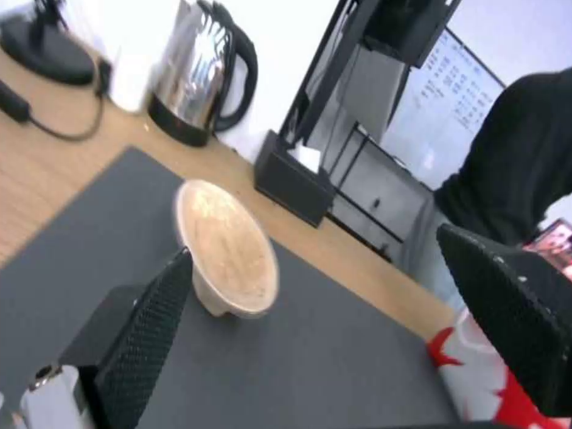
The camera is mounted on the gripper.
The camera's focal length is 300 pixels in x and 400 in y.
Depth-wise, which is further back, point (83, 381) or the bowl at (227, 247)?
The bowl at (227, 247)
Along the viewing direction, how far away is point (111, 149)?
Roughly 50.5 cm
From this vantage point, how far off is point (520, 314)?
Roughly 7.7 cm
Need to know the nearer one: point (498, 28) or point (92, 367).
Point (92, 367)
